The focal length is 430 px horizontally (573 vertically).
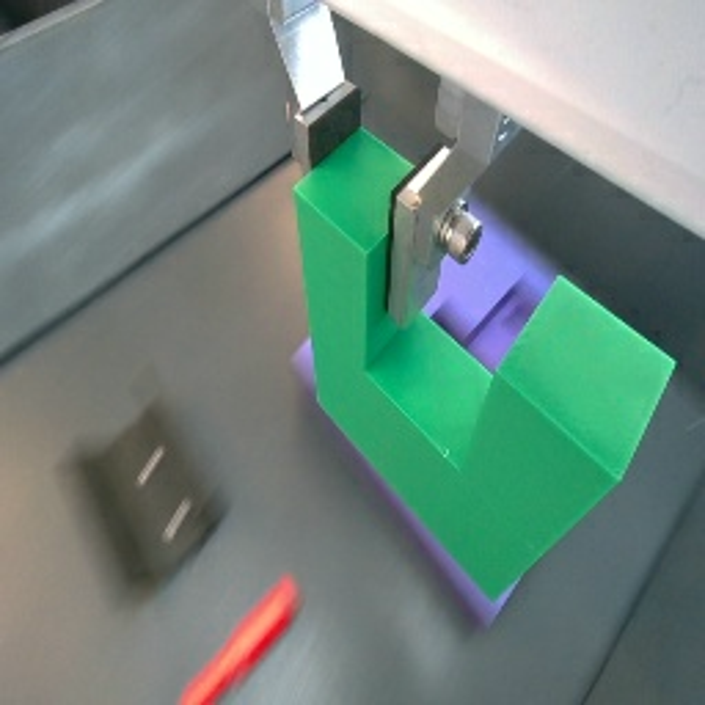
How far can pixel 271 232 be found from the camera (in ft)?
1.764

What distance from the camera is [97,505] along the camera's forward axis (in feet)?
1.225

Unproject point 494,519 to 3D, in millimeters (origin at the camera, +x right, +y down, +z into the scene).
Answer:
(49, 41, 139)

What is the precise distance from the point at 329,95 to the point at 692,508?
43.4cm

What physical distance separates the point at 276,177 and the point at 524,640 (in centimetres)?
48.5

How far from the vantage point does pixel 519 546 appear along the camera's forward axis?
0.451 feet

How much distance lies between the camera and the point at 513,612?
13.99 inches

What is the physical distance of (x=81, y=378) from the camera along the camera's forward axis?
1.494ft

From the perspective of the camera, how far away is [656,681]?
305mm

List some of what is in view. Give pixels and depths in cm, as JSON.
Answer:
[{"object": "board", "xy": [499, 320], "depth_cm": 43.9}]

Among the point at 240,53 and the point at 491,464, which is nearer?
the point at 491,464

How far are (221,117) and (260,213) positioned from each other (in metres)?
0.103

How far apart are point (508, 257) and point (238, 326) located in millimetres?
295

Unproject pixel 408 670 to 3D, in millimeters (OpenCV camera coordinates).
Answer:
(51, 190, 339)

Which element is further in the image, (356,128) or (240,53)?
(240,53)

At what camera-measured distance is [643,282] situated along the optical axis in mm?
428

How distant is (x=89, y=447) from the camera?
42.2 centimetres
